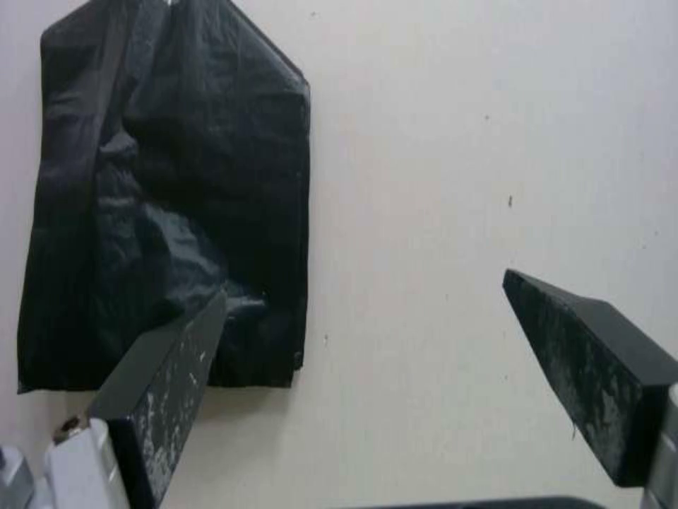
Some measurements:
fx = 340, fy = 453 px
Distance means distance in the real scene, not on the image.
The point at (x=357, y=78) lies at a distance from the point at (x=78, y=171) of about 12.6 in.
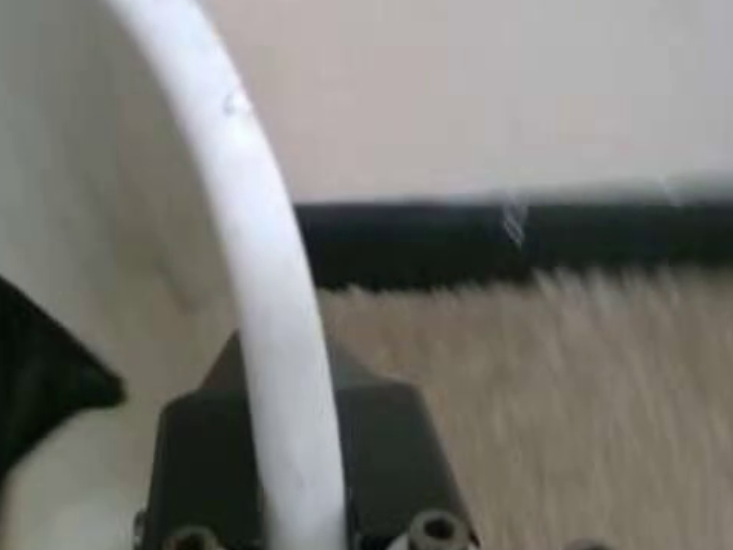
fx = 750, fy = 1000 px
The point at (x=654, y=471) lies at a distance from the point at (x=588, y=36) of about 6.7 in.
